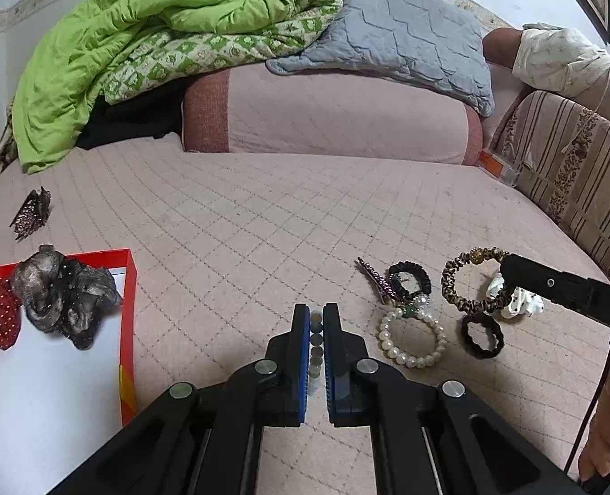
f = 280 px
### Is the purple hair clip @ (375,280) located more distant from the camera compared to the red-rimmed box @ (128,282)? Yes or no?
Yes

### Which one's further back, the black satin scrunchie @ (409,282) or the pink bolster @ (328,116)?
The pink bolster

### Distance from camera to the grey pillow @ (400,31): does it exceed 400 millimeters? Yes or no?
Yes

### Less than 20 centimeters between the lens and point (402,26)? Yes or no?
No

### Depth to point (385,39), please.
48.2 centimeters

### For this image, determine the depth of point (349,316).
24.4 centimeters

